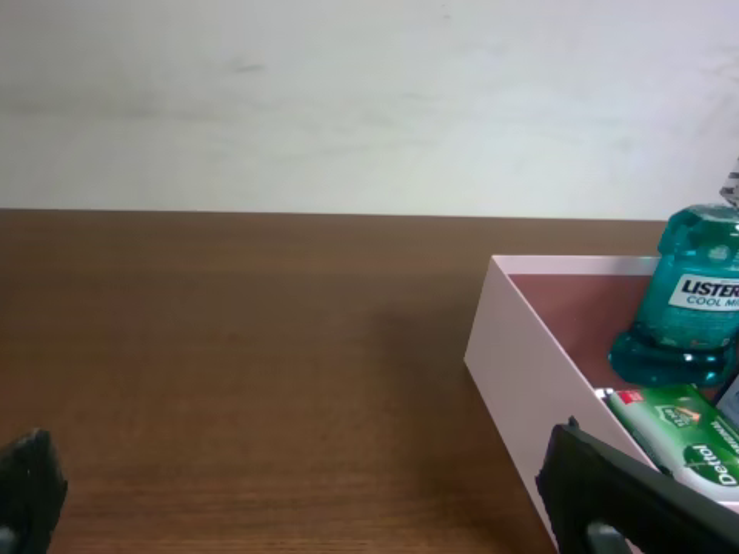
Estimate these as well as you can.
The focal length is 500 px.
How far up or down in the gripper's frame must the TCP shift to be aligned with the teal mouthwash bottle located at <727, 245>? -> 44 millimetres down
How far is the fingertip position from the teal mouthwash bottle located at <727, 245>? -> 338 millimetres
